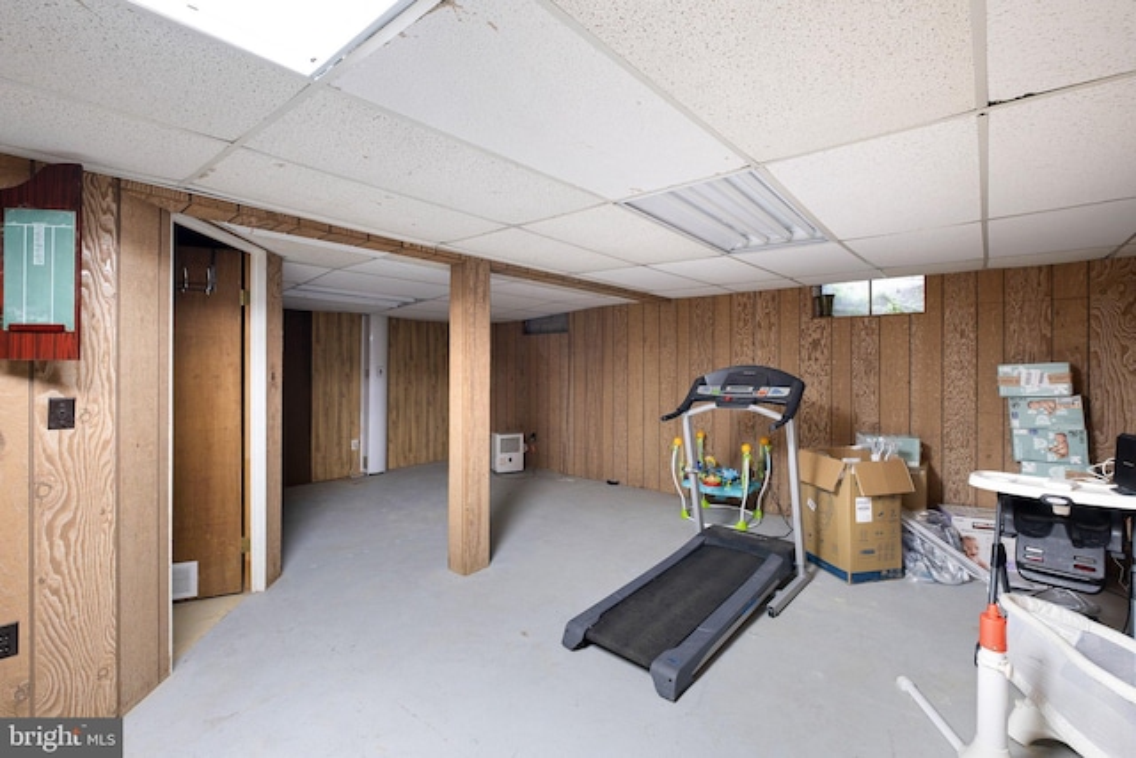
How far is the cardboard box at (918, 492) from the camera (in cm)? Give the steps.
Opposite edges: (917, 466), (915, 511)
True size ≈ 32.3 cm
Apparent size = √((917 − 915)² + (511 − 466)²) = 45 px
Focal length ≈ 490 px
Distance = focal length × true size / apparent size = 490 × 32.3 / 45 = 351.7 cm
